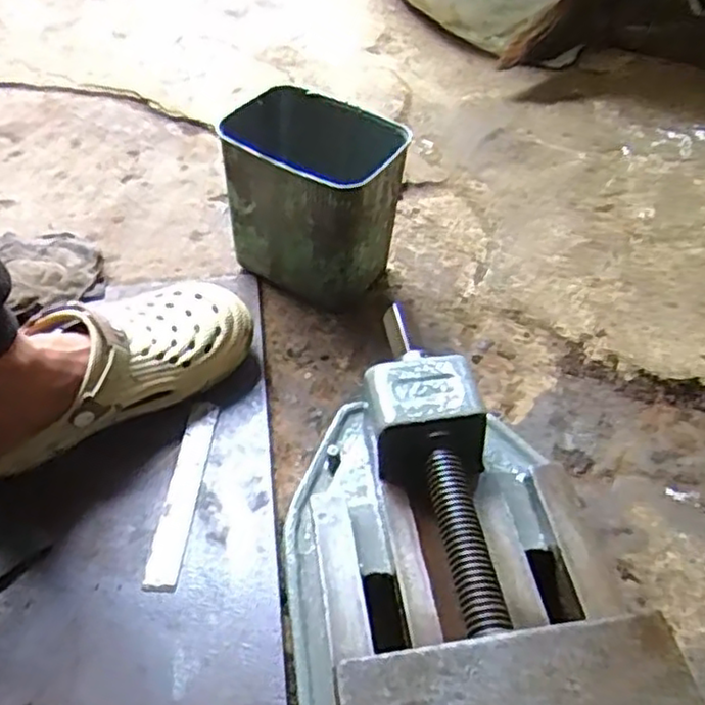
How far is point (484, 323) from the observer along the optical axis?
2.357 feet

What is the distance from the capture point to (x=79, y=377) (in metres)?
0.54

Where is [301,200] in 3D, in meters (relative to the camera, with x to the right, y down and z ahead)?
(-0.045, -0.134, 0.635)

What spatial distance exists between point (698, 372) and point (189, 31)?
99.0cm

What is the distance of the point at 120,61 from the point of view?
112.0cm

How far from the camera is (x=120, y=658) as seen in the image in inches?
18.83

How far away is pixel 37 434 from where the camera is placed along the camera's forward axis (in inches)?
21.41

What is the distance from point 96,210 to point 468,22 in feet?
2.04

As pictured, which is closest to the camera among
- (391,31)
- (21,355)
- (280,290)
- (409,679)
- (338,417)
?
(409,679)

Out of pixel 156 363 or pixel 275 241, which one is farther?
pixel 275 241

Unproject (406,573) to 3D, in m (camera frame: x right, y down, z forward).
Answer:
(0.033, 0.138, 0.448)

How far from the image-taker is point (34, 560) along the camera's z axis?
0.53 metres

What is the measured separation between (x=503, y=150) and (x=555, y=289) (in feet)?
0.85

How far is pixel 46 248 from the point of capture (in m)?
0.79

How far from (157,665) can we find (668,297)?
0.56 meters

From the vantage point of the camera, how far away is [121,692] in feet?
1.52

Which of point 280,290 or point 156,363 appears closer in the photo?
point 156,363

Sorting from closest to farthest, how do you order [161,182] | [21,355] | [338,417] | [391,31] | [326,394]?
[21,355], [338,417], [326,394], [161,182], [391,31]

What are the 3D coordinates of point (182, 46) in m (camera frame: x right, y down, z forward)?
(-0.278, -0.501, 1.178)

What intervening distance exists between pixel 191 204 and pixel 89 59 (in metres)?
0.48

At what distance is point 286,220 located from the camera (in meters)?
0.67

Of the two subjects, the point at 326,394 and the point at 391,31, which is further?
the point at 391,31

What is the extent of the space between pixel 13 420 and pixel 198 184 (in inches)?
17.87
